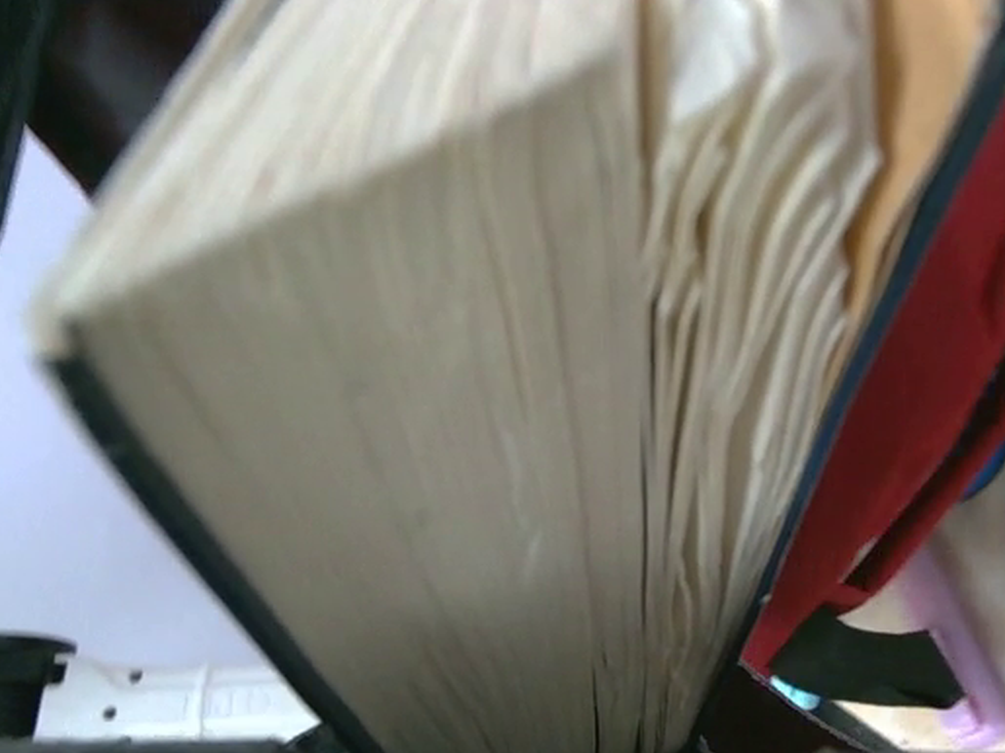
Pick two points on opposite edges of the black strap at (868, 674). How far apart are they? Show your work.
Real size ≈ 2.6 cm
Edge pixels: (863, 702), (877, 633)
Apparent size = √((877 - 863)² + (702 - 633)²) = 70 px
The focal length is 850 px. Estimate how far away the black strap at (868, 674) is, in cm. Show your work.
Depth = focal length × real size / apparent size = 850 × 2.6 / 70 = 31.6 cm
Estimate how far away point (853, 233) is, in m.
0.063
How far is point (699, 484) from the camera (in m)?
0.067
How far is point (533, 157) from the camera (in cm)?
5.3
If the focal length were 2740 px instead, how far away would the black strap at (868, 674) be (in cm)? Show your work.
Depth = focal length × real size / apparent size = 2740 × 2.6 / 70 = 101.8 cm
